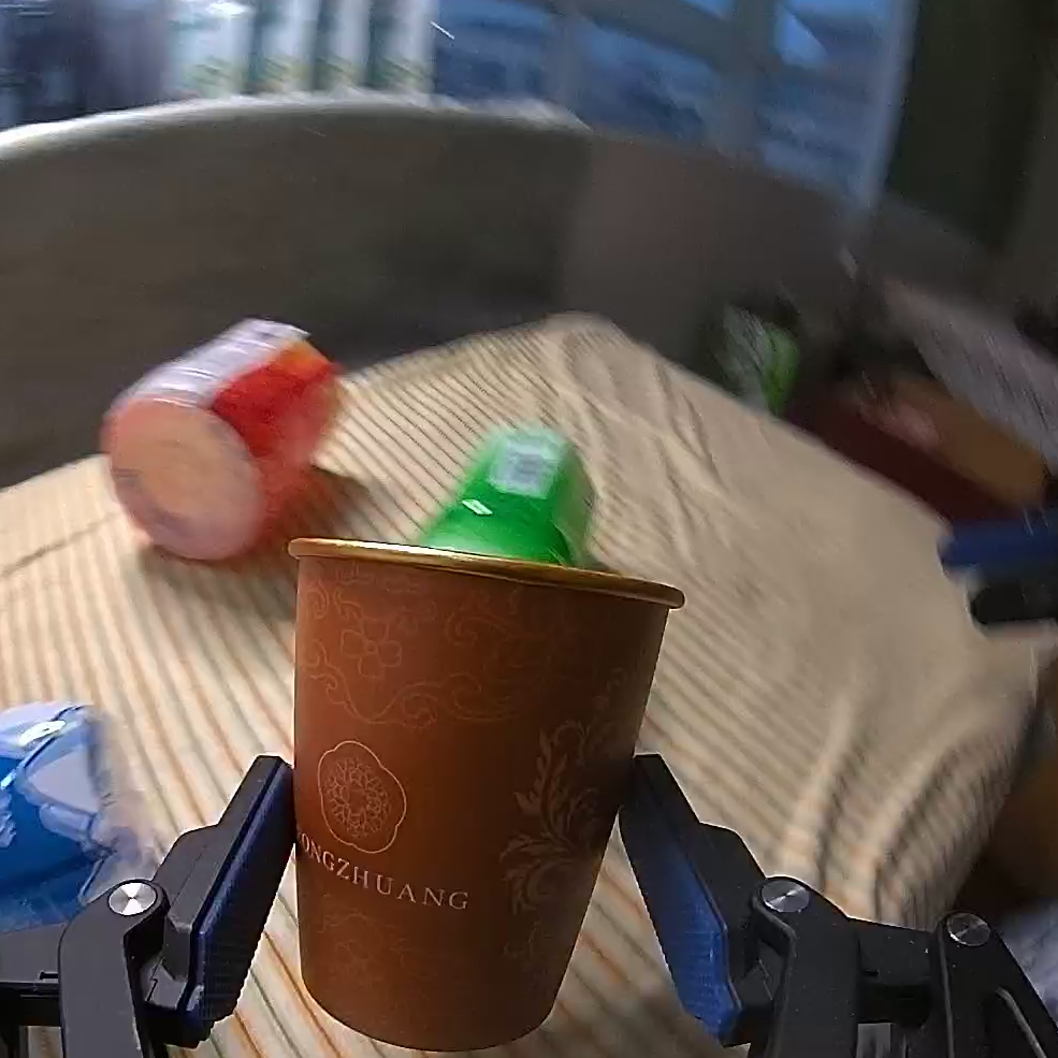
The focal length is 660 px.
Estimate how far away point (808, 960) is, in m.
0.061
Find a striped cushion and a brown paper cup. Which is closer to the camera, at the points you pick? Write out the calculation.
Striped cushion: at (832, 709), depth ≈ 23.2 cm
Brown paper cup: at (468, 709), depth ≈ 8.6 cm
Compare the depths: 8.6 < 23.2
Answer: brown paper cup
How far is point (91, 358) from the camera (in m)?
0.348
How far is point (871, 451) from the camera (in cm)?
64.9
